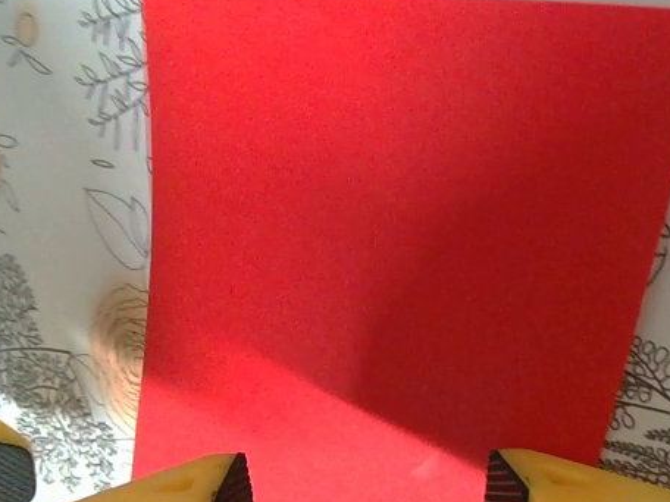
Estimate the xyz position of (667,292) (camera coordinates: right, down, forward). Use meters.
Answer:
(0.045, 0.006, 0.075)

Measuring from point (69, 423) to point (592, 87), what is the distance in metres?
0.155

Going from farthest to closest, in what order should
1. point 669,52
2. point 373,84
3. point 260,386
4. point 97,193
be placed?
point 97,193 > point 260,386 > point 373,84 > point 669,52

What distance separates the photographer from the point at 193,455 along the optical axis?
13.4cm

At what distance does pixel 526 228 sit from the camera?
0.083 meters

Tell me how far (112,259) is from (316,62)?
0.242ft

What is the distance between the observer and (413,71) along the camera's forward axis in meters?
0.090

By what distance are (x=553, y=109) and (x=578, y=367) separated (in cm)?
3.7

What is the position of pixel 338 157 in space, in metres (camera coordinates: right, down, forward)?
(0.001, -0.016, 0.099)

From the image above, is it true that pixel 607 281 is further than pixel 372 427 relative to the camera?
No

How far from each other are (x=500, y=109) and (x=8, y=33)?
0.134 meters

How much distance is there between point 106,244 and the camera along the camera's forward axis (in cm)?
14.2

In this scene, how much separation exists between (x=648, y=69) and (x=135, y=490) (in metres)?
0.087

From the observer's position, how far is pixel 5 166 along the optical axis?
0.530 feet

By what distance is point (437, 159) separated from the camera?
89 millimetres

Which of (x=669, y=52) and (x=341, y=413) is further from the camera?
(x=341, y=413)

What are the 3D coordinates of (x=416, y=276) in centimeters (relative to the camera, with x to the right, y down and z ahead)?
(1.3, 0.4, 9.4)

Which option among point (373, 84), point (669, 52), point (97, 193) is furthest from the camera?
point (97, 193)

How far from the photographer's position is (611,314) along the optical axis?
7.9cm

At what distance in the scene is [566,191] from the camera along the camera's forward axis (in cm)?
7.9

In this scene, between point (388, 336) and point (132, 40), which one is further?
point (132, 40)

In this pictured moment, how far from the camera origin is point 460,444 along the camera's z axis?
0.094 m

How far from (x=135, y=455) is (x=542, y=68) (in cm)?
12.9
